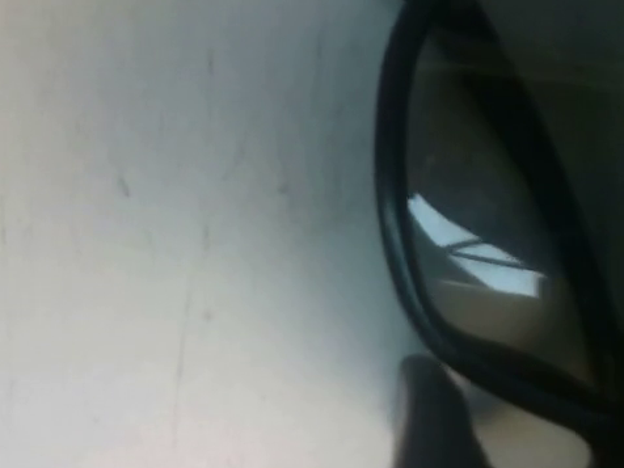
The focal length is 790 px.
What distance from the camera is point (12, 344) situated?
0.127 m

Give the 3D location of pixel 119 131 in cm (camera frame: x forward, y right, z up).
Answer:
(12.0, -2.9, 1.5)

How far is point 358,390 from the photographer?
5.23 inches

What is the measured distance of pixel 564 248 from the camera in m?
0.125

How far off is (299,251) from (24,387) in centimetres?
5.1

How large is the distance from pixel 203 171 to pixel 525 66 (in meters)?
0.050

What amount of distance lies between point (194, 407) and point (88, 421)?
18 millimetres

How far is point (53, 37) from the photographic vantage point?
0.380 ft

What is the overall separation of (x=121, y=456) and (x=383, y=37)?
3.18 inches

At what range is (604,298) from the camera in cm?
12.5

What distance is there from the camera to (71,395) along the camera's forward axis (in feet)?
0.426

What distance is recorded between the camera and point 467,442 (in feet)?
0.269

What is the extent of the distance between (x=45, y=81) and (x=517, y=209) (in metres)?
0.074

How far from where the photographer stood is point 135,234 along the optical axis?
0.406 ft

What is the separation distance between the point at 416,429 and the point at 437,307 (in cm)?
4.4

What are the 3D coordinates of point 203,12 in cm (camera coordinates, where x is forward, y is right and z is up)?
(11.7, -1.6, 3.2)

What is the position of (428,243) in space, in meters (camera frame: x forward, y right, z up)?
(0.126, 0.018, -0.001)

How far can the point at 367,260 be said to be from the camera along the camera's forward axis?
128mm
